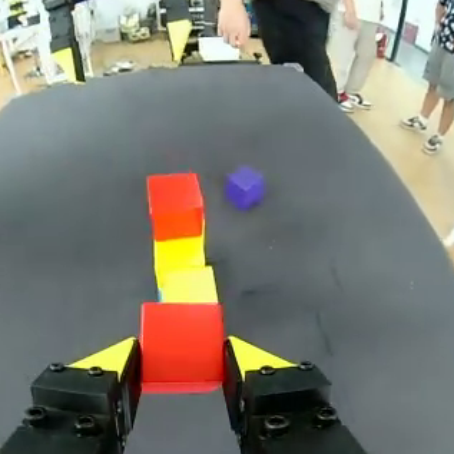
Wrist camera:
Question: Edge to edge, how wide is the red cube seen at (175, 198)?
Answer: It measures about 29 millimeters.

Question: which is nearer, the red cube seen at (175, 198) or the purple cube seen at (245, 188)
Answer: Should be the red cube.

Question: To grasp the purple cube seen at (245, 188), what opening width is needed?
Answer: Just about 45 millimeters.

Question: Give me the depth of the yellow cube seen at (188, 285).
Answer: 167 millimeters from the camera.

